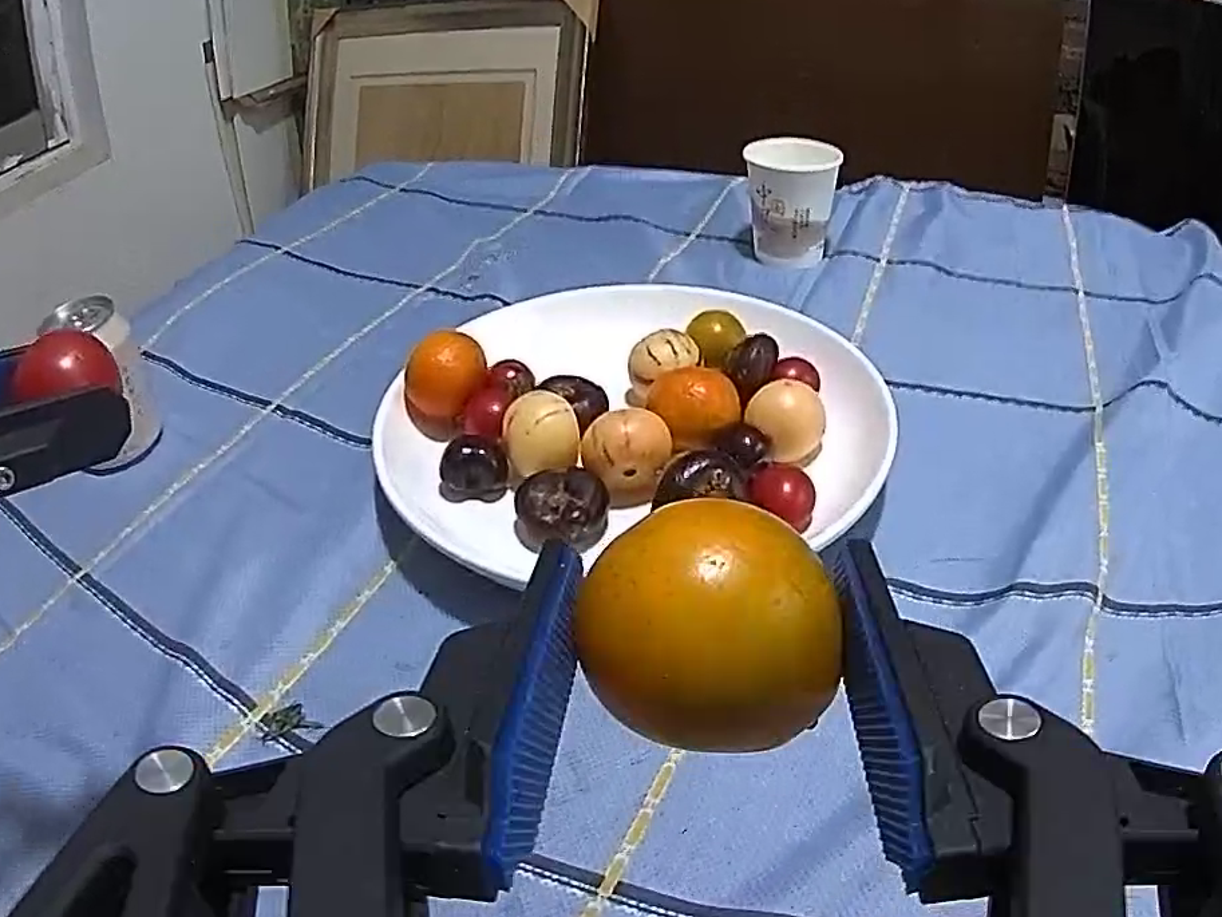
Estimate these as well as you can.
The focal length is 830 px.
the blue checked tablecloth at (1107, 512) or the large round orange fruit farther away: the blue checked tablecloth
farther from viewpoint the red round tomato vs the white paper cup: the white paper cup
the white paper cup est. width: 62 millimeters
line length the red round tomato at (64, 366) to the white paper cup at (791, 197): 493 millimeters
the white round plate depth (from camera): 400 millimeters
